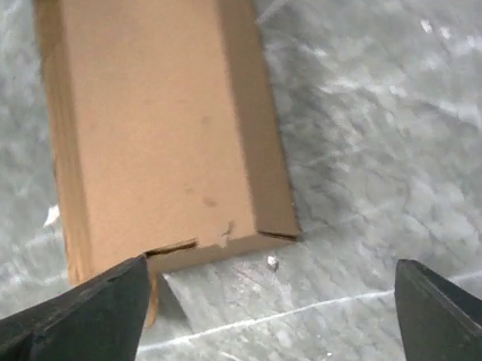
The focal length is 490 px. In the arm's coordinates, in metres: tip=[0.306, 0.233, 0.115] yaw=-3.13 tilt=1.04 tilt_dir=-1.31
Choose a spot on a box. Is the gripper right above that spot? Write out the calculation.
Box: pixel (171, 164)
Spot straight below the gripper: (363, 269)
Offset right in the image ≈ -0.077 m
Offset up in the image ≈ 0.049 m
Image right, in the arm's axes = (cos(yaw), sin(yaw)) = (cos(-3.13), sin(-3.13)) = (-1.000, -0.012)
Image up, in the arm's axes = (-sin(yaw), cos(yaw)) = (0.012, -1.000)
Move = offset right · image right + offset up · image up = -0.077 · (-1.000, -0.012) + 0.049 · (0.012, -1.000) = (0.078, -0.048) m
Target = tip + move = (0.306, 0.233) + (0.078, -0.048) = (0.384, 0.185) m
Length of the move = √(0.078² + (-0.048)²) = 0.092 m
Lined up (within 0.02 m)? 0.092 ≥ 0.02, so no
